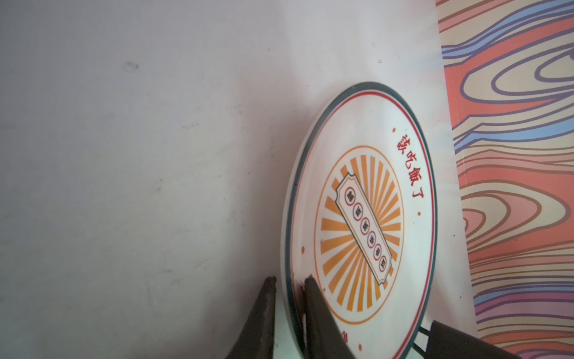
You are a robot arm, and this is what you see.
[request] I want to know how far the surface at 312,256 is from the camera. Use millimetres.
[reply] 104 millimetres.
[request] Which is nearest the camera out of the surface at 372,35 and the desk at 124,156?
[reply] The desk at 124,156.
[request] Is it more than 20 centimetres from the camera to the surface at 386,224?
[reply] No.
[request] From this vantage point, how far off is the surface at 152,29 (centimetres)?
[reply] 6.9 centimetres.
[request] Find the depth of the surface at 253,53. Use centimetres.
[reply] 9.4 centimetres.
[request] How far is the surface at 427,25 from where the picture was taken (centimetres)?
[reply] 24.4 centimetres.
